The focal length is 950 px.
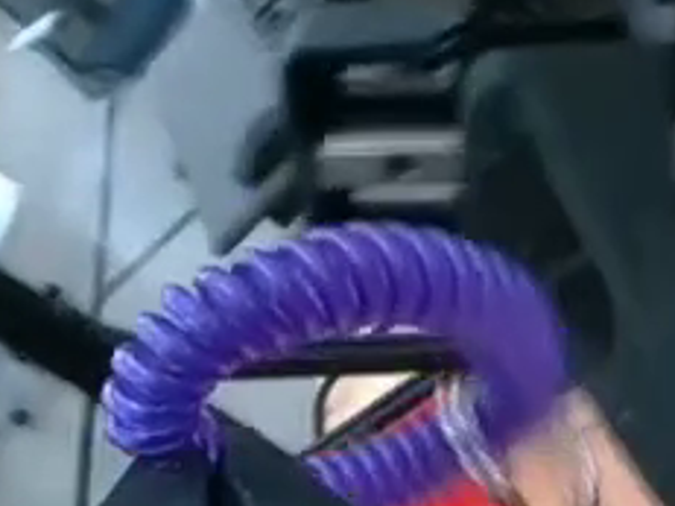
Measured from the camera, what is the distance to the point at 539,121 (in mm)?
159

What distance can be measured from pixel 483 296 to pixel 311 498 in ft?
0.11

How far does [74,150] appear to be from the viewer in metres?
4.48

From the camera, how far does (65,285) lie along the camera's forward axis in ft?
12.04

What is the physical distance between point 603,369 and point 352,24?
0.07 metres

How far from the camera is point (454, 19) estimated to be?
0.18 metres

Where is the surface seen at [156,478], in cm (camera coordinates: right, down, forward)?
(-1.7, 2.1, 8.7)

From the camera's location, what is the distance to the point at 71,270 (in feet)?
12.13

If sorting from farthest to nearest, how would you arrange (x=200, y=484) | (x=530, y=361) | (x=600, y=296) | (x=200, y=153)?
(x=200, y=153) > (x=600, y=296) > (x=530, y=361) > (x=200, y=484)

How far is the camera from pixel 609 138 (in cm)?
15.6

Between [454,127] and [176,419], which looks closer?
[176,419]

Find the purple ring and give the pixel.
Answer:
(340, 349)

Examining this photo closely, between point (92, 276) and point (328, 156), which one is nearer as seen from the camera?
point (328, 156)

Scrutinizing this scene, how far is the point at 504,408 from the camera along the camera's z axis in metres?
0.12

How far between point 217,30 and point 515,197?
47.26 inches

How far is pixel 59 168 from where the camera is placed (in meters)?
4.52

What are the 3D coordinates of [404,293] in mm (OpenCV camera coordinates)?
(6, 4, 101)

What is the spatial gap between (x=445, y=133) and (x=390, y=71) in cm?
1.6
